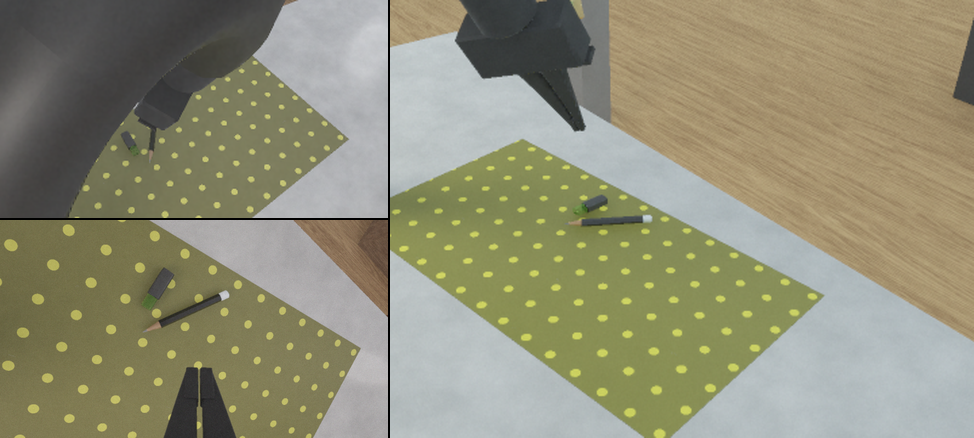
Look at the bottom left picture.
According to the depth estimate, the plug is two hundred twenty-nine millimetres from the camera.
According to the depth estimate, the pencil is two hundred forty-five millimetres from the camera.
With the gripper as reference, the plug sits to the left.
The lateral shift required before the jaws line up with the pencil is nine millimetres left.
